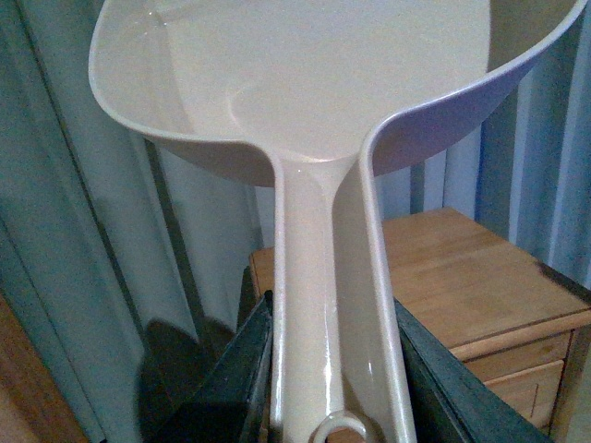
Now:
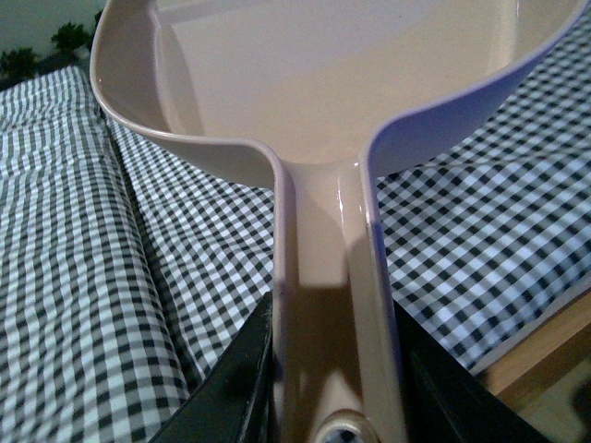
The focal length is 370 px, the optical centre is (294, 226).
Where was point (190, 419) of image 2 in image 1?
on the gripper
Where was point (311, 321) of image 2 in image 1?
moved
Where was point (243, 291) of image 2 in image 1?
hidden
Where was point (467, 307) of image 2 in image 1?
out of view
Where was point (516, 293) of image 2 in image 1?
out of view
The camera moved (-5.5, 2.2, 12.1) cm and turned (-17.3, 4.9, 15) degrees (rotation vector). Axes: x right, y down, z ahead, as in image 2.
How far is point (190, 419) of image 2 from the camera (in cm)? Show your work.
Match in image 1: it moves with the camera, so can't triangulate
Estimated depth: about 6.1 cm
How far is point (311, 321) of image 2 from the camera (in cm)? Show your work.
Match in image 1: it moved, so can't triangulate
Estimated depth: about 9.1 cm
